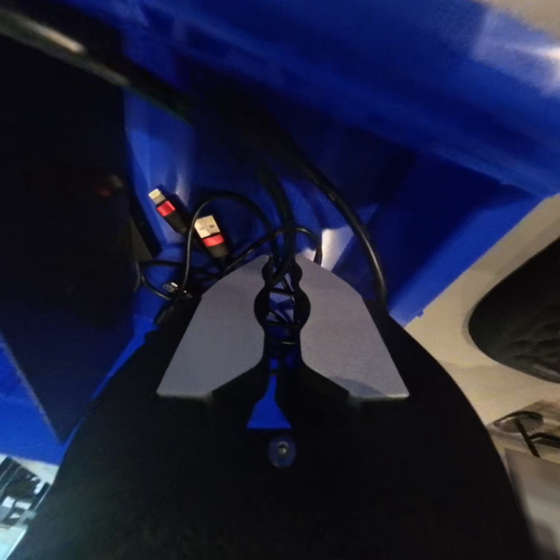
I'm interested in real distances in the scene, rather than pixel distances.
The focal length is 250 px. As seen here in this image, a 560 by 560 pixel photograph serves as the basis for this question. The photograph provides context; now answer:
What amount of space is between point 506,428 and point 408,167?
2.335 meters

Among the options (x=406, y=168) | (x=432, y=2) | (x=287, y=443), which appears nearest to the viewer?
(x=432, y=2)

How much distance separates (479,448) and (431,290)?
6.0 centimetres

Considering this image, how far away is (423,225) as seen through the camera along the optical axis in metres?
0.101

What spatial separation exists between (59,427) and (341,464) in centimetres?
16.5

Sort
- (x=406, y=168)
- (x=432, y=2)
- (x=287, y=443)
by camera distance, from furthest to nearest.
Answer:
(x=406, y=168) → (x=287, y=443) → (x=432, y=2)

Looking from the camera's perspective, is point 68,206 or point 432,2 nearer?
point 432,2

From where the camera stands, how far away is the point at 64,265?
10.2 centimetres

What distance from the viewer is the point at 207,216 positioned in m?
0.136

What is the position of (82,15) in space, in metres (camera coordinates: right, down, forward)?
(-0.056, -0.075, 0.070)

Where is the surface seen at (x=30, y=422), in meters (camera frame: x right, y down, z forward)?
(-0.147, 0.084, 0.150)

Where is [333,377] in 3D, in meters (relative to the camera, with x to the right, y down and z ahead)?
(0.014, 0.026, 0.068)

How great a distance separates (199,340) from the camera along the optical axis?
0.078 metres

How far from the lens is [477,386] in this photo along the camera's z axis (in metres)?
0.225

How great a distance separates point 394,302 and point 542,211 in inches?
3.66

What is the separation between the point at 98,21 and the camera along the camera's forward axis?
3.26 inches

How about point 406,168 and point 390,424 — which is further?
point 406,168

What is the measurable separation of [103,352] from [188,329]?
0.382ft

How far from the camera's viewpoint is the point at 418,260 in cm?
10.0

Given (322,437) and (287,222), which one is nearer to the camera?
(322,437)

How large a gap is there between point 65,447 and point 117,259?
0.115 m

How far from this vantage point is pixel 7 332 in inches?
3.36

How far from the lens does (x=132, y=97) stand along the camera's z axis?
0.363 ft
